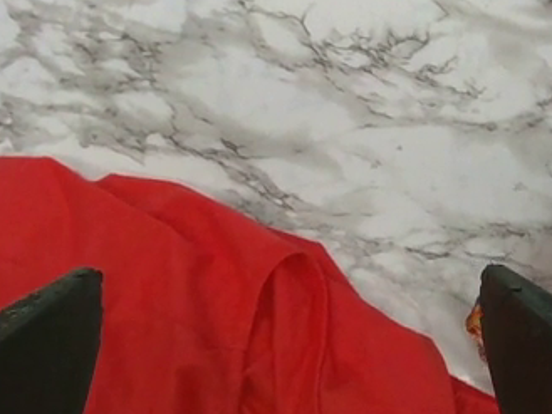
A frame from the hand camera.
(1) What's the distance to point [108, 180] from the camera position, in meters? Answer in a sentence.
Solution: Seen from the camera, point [108, 180] lies at a depth of 0.444m.
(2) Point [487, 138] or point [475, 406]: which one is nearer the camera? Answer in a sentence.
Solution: When point [487, 138] and point [475, 406] are compared by distance to the camera, the closer is point [475, 406].
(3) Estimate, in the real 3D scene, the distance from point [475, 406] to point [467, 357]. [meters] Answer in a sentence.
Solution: A string stretched from point [475, 406] to point [467, 357] would measure 0.040m.
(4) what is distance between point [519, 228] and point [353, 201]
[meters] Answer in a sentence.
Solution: The real-world distance between point [519, 228] and point [353, 201] is approximately 0.118m.
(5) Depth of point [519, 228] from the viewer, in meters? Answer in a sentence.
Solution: In camera coordinates, point [519, 228] has a depth of 0.453m.
